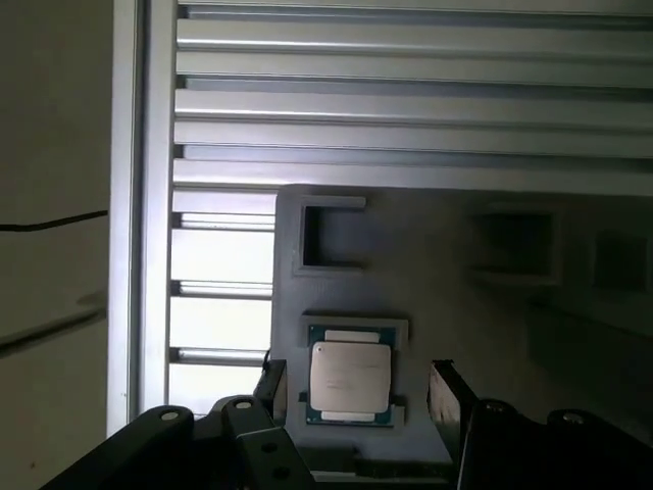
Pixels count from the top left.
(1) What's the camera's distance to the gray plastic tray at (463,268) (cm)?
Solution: About 22.6 centimeters.
